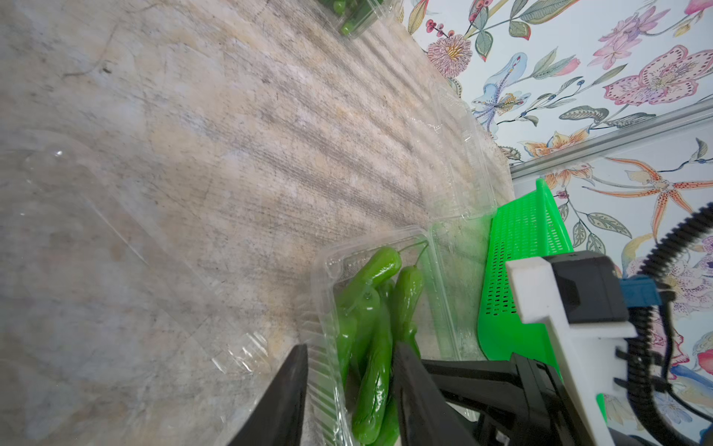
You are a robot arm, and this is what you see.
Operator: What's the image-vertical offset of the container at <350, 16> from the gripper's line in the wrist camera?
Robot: Up 0.151m
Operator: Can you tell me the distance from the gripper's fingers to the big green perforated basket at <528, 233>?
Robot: About 0.415m
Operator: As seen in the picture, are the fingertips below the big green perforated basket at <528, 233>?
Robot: Yes
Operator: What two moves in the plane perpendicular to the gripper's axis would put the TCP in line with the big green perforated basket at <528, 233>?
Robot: Right 0.281m, then down 0.113m
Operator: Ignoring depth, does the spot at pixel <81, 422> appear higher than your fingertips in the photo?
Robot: No
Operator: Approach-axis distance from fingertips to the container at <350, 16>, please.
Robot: About 0.286m
